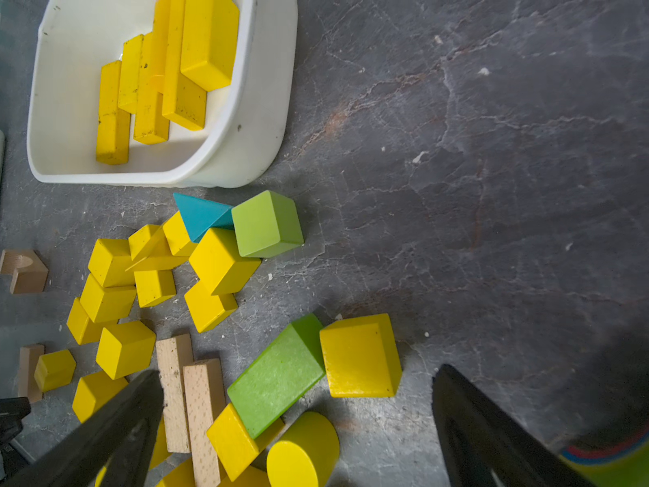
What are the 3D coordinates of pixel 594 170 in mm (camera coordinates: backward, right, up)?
(-128, 112, 29)

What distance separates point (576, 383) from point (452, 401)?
0.243ft

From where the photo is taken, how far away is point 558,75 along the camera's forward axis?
0.437 ft

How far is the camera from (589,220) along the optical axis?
0.420 feet

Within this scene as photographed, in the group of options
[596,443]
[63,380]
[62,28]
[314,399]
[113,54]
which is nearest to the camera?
[596,443]

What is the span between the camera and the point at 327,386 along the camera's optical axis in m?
0.166

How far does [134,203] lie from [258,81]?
0.193 metres

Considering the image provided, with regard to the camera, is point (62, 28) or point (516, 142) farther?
point (62, 28)

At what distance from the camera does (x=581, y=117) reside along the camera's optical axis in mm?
130

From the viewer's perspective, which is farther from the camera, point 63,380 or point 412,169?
point 63,380

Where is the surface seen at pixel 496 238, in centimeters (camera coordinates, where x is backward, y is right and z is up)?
(-13.9, 8.0, 0.2)

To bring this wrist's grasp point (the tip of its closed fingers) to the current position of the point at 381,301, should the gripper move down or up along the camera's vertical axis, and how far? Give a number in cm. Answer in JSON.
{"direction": "up", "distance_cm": 1.8}

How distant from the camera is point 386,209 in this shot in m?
0.158

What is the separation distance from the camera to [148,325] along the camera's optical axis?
0.755 ft

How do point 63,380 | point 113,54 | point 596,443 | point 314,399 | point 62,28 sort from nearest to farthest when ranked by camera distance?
point 596,443 → point 314,399 → point 62,28 → point 113,54 → point 63,380

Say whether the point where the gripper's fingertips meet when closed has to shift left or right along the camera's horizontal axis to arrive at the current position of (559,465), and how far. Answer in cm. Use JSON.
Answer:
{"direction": "right", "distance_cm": 6.3}

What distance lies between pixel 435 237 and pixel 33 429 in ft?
1.630

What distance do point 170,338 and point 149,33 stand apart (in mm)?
247

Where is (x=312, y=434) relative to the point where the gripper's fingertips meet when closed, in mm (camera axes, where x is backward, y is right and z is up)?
(-54, 3, -48)

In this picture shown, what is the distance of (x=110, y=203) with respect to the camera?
0.863 ft

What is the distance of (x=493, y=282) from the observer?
0.456 feet

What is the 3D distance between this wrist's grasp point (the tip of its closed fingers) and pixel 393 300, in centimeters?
7.8

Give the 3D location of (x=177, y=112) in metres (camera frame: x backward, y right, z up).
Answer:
(-0.185, -0.108, 0.089)

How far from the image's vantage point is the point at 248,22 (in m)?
0.118

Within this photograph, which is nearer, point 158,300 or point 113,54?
point 158,300

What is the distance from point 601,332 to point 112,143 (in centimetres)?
35.1

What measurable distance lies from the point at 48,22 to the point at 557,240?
38.9 centimetres
